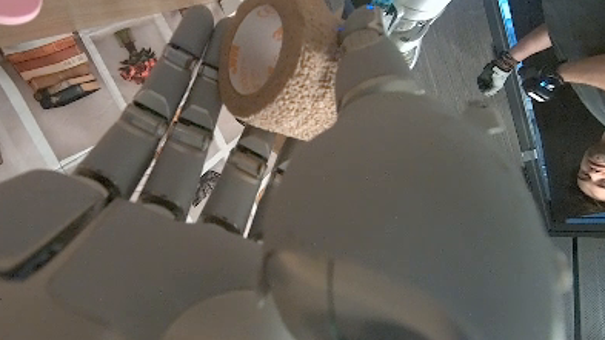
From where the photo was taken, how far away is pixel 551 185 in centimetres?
199.1

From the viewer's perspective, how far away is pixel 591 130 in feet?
5.951

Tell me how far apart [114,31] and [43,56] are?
0.499ft

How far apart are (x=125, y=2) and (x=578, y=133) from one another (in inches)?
80.07

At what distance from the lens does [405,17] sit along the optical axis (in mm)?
259

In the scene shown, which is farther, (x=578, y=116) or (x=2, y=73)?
(x=578, y=116)

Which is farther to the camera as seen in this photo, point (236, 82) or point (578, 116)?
point (578, 116)

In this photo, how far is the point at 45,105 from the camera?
0.529 metres

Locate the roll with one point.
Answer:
(282, 63)

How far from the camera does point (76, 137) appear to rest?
0.571 m

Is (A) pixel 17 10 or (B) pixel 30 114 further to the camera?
(B) pixel 30 114

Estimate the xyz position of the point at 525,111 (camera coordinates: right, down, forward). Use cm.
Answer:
(106.5, -27.4, 188.7)

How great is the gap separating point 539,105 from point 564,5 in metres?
0.645

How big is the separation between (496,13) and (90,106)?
1.842m

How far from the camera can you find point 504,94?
1887 millimetres

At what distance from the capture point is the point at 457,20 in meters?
1.837

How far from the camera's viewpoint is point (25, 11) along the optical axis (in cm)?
14.9

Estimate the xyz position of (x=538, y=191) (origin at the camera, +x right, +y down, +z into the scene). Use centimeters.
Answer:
(118.3, 9.2, 202.8)
